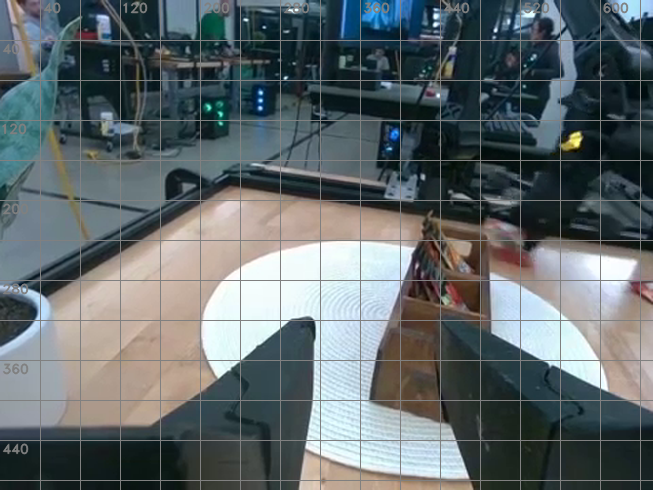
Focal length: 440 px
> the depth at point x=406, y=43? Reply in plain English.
The camera is separated from point x=406, y=43 by 1.11 m.
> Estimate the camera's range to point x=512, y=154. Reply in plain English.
In this image, the depth of point x=512, y=154 is roughly 0.89 m.
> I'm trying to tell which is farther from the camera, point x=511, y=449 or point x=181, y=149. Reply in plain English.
Between point x=511, y=449 and point x=181, y=149, the more distant from the lens is point x=181, y=149.
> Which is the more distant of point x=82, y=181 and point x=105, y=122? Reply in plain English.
Looking at point x=82, y=181 and point x=105, y=122, the one further back is point x=105, y=122.
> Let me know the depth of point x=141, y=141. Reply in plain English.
From the viewpoint of this photo, point x=141, y=141 is 3.85 m away.
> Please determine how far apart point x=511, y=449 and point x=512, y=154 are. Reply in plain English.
The distance separating point x=511, y=449 and point x=512, y=154 is roughly 0.91 m.
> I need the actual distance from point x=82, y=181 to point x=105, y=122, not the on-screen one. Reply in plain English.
The estimated distance from point x=105, y=122 to point x=82, y=181 is 0.99 m.
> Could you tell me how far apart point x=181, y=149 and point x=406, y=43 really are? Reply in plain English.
Going straight from point x=181, y=149 to point x=406, y=43 covers 3.17 m.
